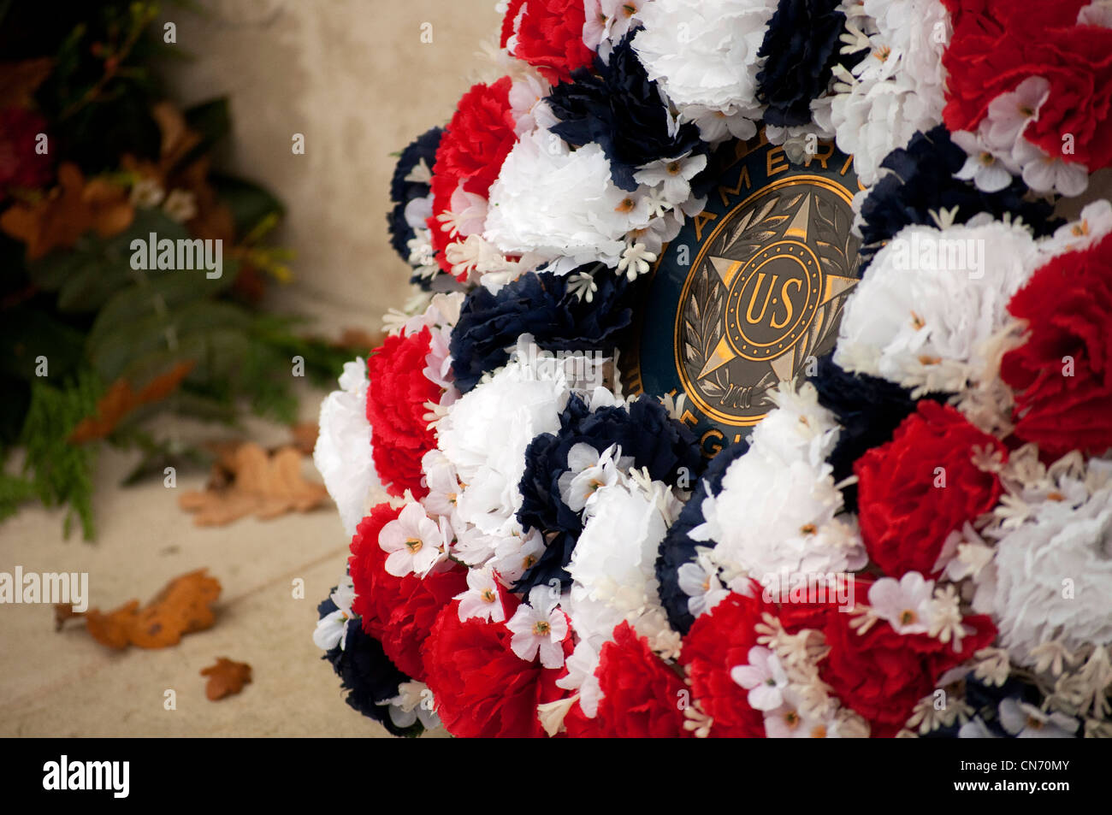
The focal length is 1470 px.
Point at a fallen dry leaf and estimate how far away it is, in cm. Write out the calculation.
Pixel: (154, 616)
Edges: (56, 627), (219, 595)
Span in pixels = √((219 − 56)² + (627 − 595)²) = 166 px
Real span ≈ 10.1 cm
Depth = focal length × real span ÷ span in pixels = 1470 × 10.1 ÷ 166 = 89.4 cm
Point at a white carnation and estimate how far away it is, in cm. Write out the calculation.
Pixel: (934, 304)
Edges: (852, 370), (1027, 233)
Span in pixels = √((1027 − 852)² + (370 − 233)²) = 222 px
Real span ≈ 8.8 cm
Depth = focal length × real span ÷ span in pixels = 1470 × 8.8 ÷ 222 = 58.3 cm
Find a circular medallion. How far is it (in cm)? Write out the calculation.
Pixel: (748, 289)
Edges: (682, 418), (822, 143)
Span in pixels = √((822 − 682)² + (418 − 143)²) = 309 px
Real span ≈ 14.4 cm
Depth = focal length × real span ÷ span in pixels = 1470 × 14.4 ÷ 309 = 68.5 cm
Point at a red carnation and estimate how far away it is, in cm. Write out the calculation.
Pixel: (470, 152)
Edges: (436, 256), (503, 77)
Span in pixels = √((503 − 436)² + (256 − 77)²) = 191 px
Real span ≈ 10.0 cm
Depth = focal length × real span ÷ span in pixels = 1470 × 10.0 ÷ 191 = 77.0 cm
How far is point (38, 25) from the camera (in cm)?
130.7
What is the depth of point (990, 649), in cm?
56.3
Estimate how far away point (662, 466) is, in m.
0.673
